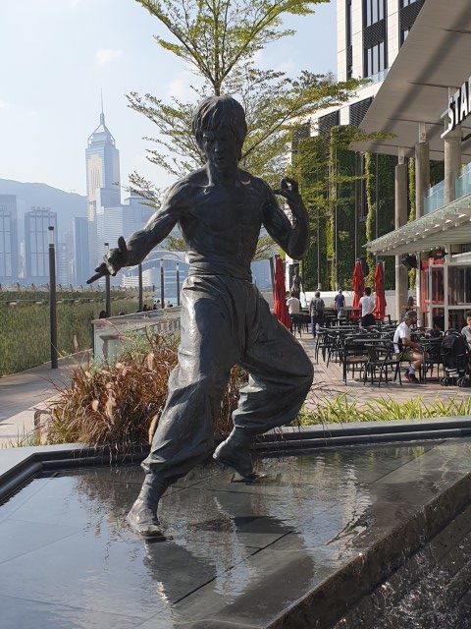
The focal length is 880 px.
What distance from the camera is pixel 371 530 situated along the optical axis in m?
4.12

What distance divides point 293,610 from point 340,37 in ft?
198

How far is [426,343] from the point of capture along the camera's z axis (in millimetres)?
15477

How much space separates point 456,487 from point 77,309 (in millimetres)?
25529

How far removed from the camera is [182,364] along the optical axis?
4602mm

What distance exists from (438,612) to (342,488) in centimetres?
122

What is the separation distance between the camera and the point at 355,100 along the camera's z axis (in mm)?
56500

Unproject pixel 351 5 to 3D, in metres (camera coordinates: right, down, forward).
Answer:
(7.66, -20.34, 57.78)

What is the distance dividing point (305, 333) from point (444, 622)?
30443 mm

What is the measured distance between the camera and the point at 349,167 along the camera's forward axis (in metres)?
55.9

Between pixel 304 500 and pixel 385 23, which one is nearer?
pixel 304 500

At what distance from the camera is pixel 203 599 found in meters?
3.30

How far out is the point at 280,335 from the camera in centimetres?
504

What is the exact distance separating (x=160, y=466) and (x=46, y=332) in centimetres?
2081

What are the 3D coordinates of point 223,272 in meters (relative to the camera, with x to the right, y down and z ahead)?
(-0.07, -0.23, 4.86)

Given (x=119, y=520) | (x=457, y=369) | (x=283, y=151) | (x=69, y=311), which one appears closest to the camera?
(x=119, y=520)

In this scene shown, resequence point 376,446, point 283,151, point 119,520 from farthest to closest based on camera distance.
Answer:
point 283,151 > point 376,446 > point 119,520

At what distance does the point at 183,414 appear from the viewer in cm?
441

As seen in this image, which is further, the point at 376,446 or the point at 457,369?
the point at 457,369

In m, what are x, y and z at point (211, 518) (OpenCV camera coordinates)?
(-0.12, 1.05, 4.52)

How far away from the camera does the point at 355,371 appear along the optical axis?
1741cm

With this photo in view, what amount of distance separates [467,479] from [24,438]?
13.5ft

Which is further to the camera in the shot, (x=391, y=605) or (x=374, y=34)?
(x=374, y=34)
